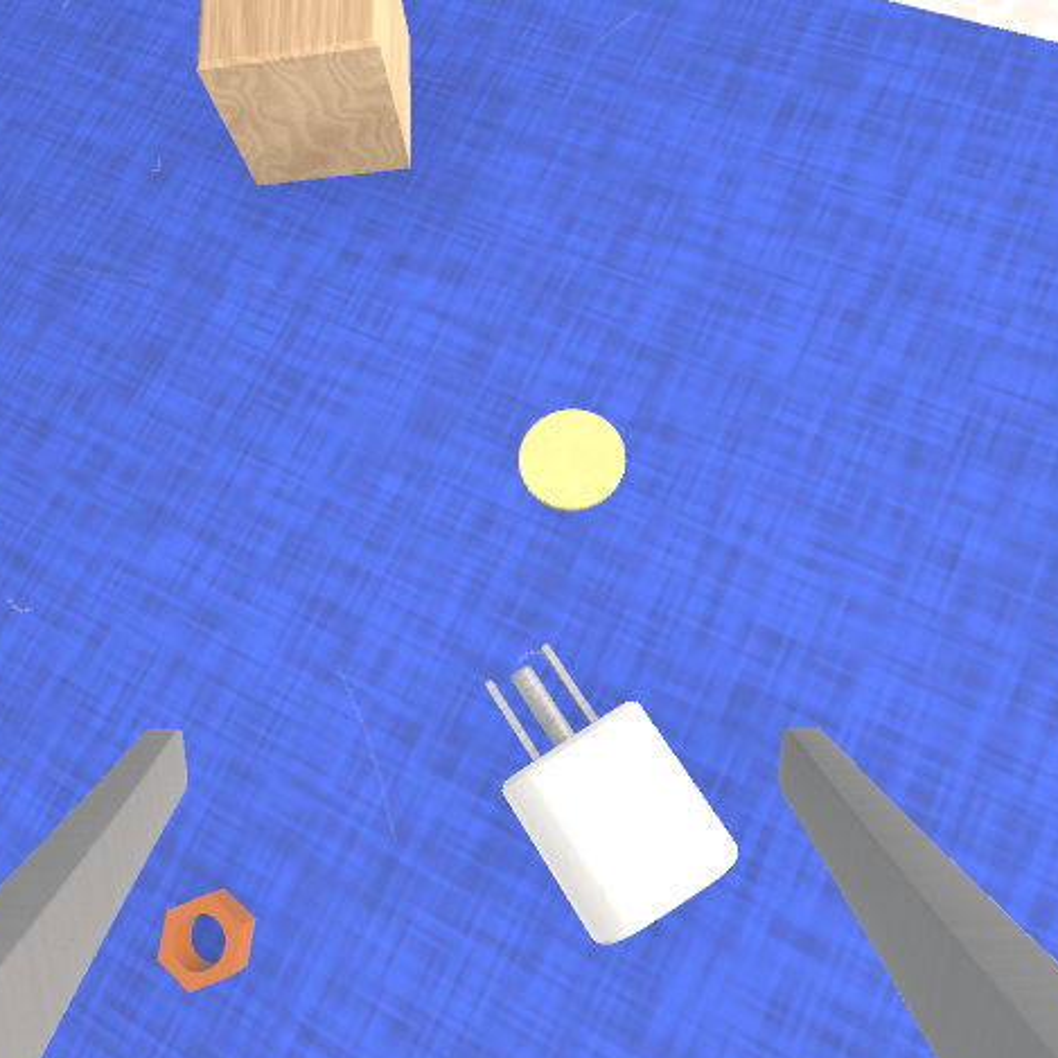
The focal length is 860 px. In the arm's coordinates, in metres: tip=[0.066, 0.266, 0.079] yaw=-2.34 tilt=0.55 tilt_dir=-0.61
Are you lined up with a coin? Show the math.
Coin: pixel (571, 459)
Going straight down, the gripper lands at: (494, 757)
Error right in the image ≈ 0.018 m
Error up in the image ≈ 0.065 m
Image right, in the arm's axes = (cos(yaw), sin(yaw)) = (cos(-2.34), sin(-2.34)) = (-0.696, -0.718)
Image up, in the arm's axes = (-sin(yaw), cos(yaw)) = (0.718, -0.696)
Move = error right × image right + error up × image up = 0.018 × (-0.696, -0.718) + 0.065 × (0.718, -0.696) = (0.034, -0.058) m
Goal = tip + move = (0.066, 0.266) + (0.034, -0.058) = (0.100, 0.208) m
Distance to move = √(0.034² + (-0.058)²) = 0.067 m
Lined up (within 0.02 m)? 0.067 ≥ 0.02, so no
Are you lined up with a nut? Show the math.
Nut: pixel (183, 948)
Going straight down, the gripper lands at: (494, 757)
Error right in the image ≈ -0.065 m
Error up in the image ≈ -0.038 m
Image right, in the arm's axes = (cos(yaw), sin(yaw)) = (cos(-2.34), sin(-2.34)) = (-0.696, -0.718)
Image up, in the arm's axes = (-sin(yaw), cos(yaw)) = (0.718, -0.696)
Move = error right × image right + error up × image up = -0.065 × (-0.696, -0.718) + (-0.038) × (0.718, -0.696) = (0.018, 0.073) m
Goal = tip + move = (0.066, 0.266) + (0.018, 0.073) = (0.084, 0.339) m
Distance to move = √(0.018² + 0.073²) = 0.075 m
Lined up (within 0.02 m)? 0.075 ≥ 0.02, so no
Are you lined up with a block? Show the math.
Block: pixel (310, 84)
Going straight down, the gripper lands at: (494, 757)
Error right in the image ≈ -0.037 m
Error up in the image ≈ 0.146 m
Image right, in the arm's axes = (cos(yaw), sin(yaw)) = (cos(-2.34), sin(-2.34)) = (-0.696, -0.718)
Image up, in the arm's axes = (-sin(yaw), cos(yaw)) = (0.718, -0.696)
Move = error right × image right + error up × image up = -0.037 × (-0.696, -0.718) + 0.146 × (0.718, -0.696) = (0.131, -0.075) m
Goal = tip + move = (0.066, 0.266) + (0.131, -0.075) = (0.197, 0.191) m
Distance to move = √(0.131² + (-0.075)²) = 0.151 m
Lined up (within 0.02 m)? 0.151 ≥ 0.02, so no
